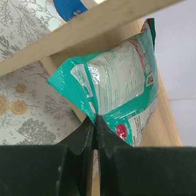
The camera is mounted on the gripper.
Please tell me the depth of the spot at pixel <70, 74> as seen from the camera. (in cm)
11.8 centimeters, roughly.
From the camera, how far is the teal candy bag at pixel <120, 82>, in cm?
Close to 15.0 centimeters.
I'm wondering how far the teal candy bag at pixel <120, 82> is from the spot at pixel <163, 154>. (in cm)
Approximately 12.0 centimeters.
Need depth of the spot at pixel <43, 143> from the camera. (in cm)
Its depth is about 34.9 centimeters.
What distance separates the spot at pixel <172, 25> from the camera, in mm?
The spot at pixel <172, 25> sits about 509 millimeters away.
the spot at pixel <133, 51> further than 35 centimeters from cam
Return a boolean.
False
